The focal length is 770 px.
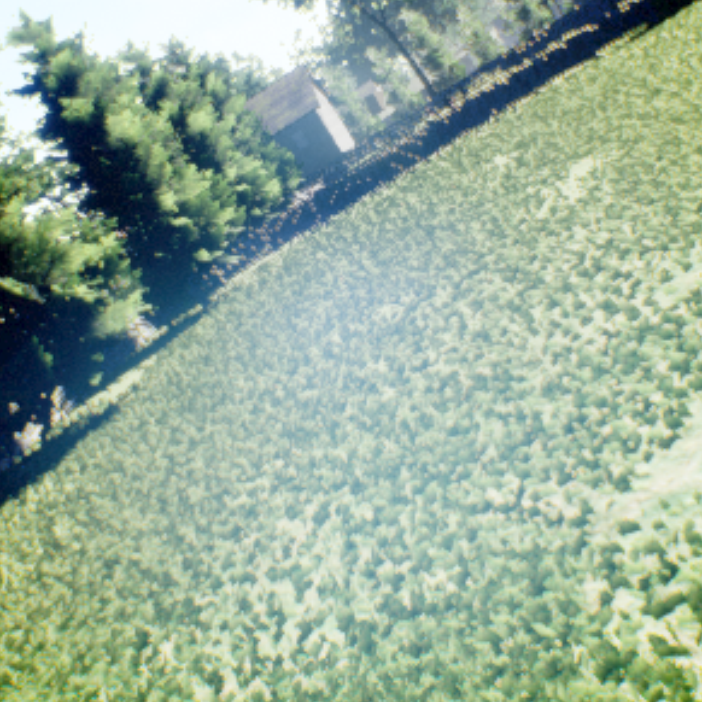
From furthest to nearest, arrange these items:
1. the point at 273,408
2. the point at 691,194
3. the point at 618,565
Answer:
the point at 273,408 > the point at 691,194 > the point at 618,565

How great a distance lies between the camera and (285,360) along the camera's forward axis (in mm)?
12834

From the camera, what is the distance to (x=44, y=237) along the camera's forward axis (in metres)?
17.2

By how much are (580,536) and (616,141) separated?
992 cm

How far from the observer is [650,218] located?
8.43 metres

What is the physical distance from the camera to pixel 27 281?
1769 cm

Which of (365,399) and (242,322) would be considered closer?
(365,399)

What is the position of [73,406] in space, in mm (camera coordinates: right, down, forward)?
(-8411, 1502, 24092)

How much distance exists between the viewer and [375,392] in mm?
8853

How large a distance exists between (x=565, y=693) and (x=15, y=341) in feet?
62.1

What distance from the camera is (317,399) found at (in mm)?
9871

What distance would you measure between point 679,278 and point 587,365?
1.28 metres

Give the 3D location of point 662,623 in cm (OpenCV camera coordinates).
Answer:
(141, 118, 385)

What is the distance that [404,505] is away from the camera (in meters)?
6.17

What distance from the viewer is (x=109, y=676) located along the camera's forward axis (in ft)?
21.8

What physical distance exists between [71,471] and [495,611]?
1240 centimetres

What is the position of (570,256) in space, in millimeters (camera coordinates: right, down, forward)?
(2577, -1145, 9078)

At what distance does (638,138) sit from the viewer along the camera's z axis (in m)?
12.0

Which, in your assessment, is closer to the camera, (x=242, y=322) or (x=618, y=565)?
(x=618, y=565)

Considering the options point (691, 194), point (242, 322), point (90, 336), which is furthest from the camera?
point (242, 322)

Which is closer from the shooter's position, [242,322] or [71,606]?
[71,606]

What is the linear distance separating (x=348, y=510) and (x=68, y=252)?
1412 centimetres

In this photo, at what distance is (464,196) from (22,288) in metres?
10.1
